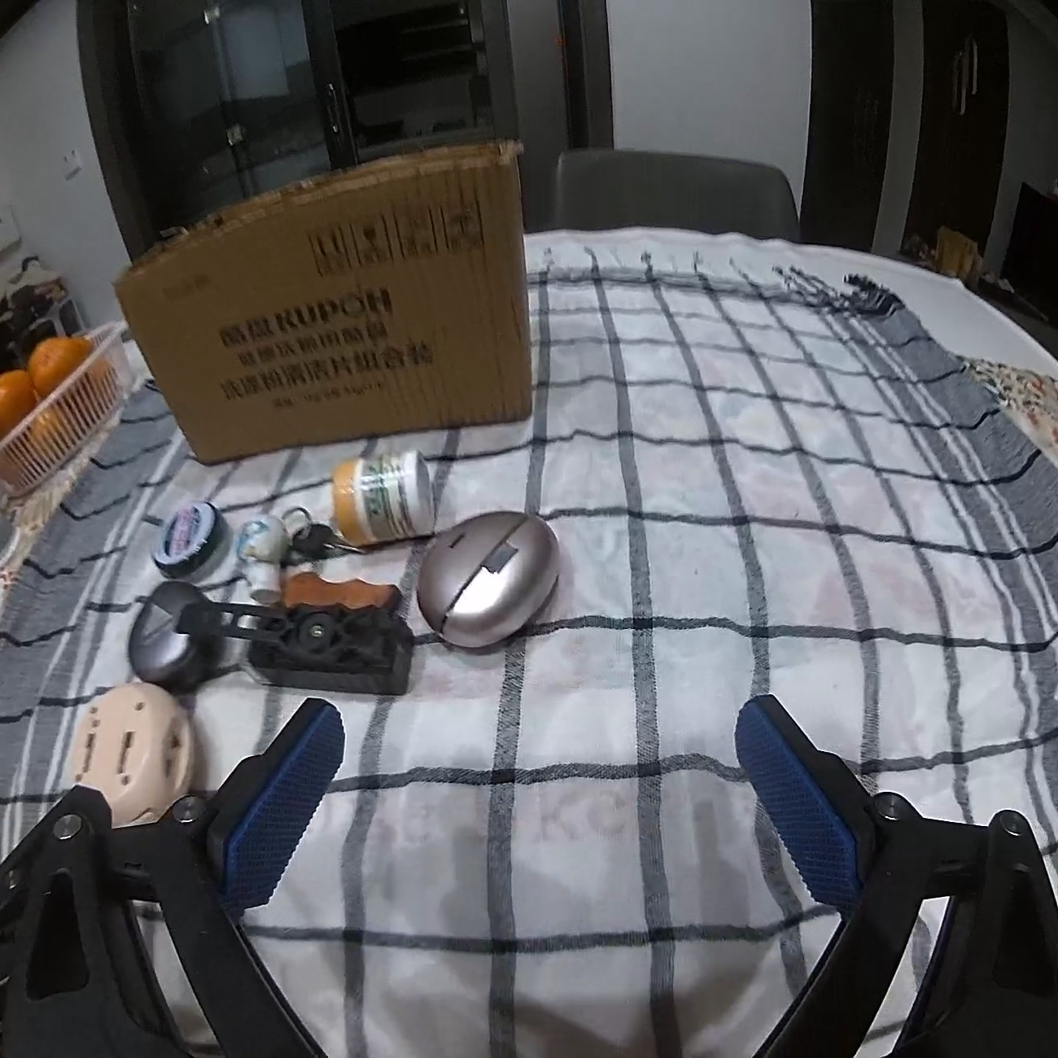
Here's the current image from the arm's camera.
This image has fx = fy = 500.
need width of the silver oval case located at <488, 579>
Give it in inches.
about 2.3 in
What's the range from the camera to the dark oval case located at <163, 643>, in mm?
about 173 mm
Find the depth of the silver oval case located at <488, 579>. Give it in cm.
about 18.0 cm
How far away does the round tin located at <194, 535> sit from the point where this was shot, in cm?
about 22.3 cm
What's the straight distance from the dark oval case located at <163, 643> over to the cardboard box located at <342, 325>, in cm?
about 17.3 cm
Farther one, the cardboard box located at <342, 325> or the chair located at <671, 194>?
the chair
